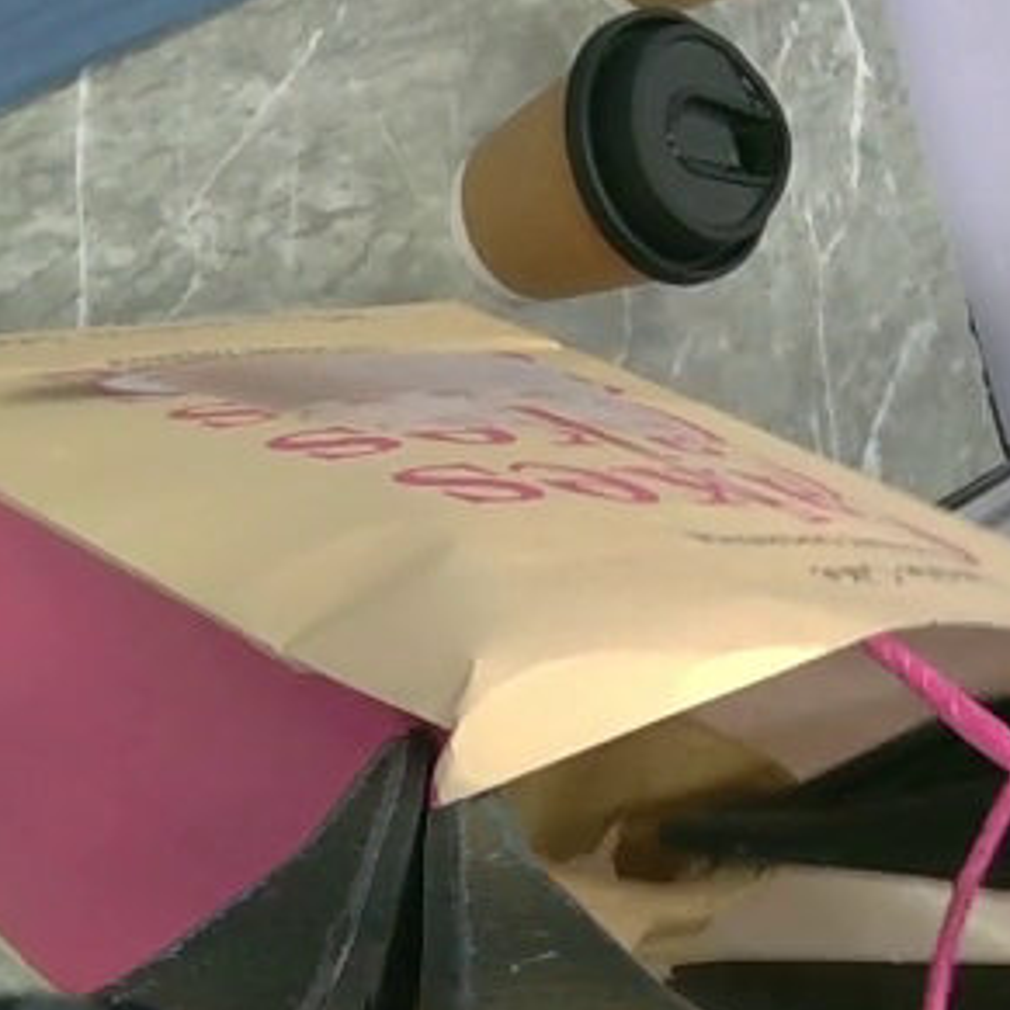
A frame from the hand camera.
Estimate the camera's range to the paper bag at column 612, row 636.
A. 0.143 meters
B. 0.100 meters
A
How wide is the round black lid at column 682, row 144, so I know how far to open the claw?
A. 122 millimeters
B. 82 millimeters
B
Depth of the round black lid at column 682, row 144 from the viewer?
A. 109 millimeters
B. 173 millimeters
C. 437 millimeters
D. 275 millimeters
C
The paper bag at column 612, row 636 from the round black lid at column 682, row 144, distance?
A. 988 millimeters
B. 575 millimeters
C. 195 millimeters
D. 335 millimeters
D
